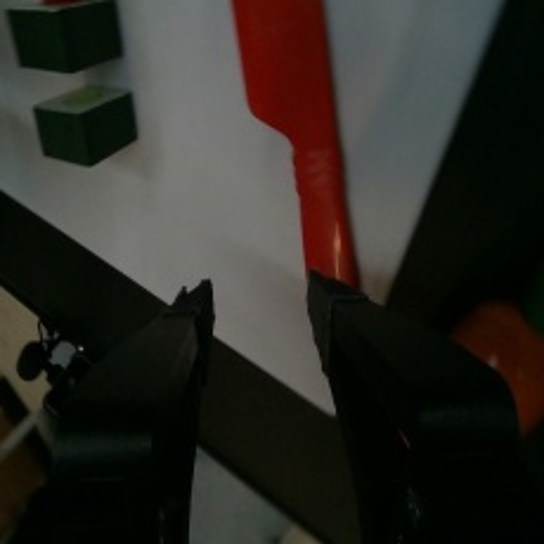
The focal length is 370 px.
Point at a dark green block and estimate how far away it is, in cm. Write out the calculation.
Position in the image: (88, 126)
Opposite edges: (42, 136), (134, 116)
Apparent span = √((134 − 42)² + (136 − 116)²) = 94 px
Actual span ≈ 5.0 cm
Depth = focal length × actual span ÷ apparent span = 370 × 5.0 ÷ 94 = 19.7 cm
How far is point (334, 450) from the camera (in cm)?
22.7
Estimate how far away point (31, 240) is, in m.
0.33
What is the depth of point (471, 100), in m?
0.13
